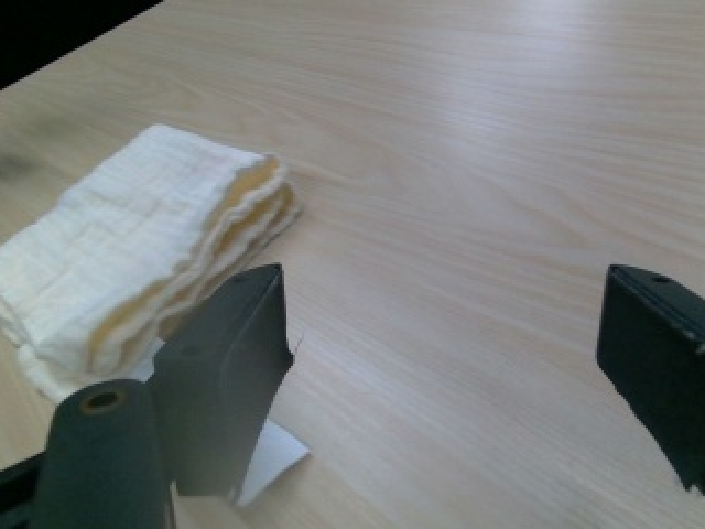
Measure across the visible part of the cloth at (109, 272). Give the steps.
Physical size: about 15.0 cm
Edges: (17, 345), (260, 154)
Apparent size = sqrt((260 - 17)^2 + (345 - 154)^2) = 309 px
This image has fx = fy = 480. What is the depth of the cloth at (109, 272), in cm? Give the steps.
Depth = focal length * physical size / apparent size = 480 * 15.0 / 309 = 23.3 cm
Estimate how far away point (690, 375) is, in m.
0.073
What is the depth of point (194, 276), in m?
0.220
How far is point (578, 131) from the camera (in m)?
0.249
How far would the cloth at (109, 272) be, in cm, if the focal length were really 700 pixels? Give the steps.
Depth = focal length * physical size / apparent size = 700 * 15.0 / 309 = 34.0 cm
